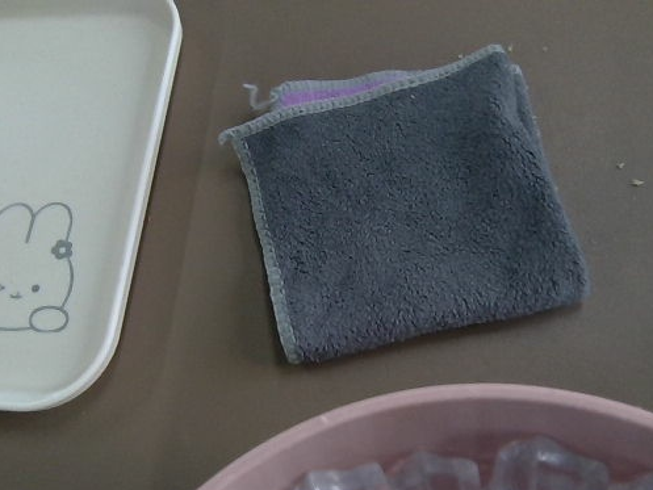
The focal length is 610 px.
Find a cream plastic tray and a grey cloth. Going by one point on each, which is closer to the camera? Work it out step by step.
Cream plastic tray: pixel (51, 88), depth ≈ 31.0 cm
Grey cloth: pixel (410, 217), depth ≈ 25.3 cm
Compare the depths: 25.3 < 31.0
Answer: grey cloth
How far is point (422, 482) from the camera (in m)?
0.168
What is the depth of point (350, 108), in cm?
27.2
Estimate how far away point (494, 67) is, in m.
0.265
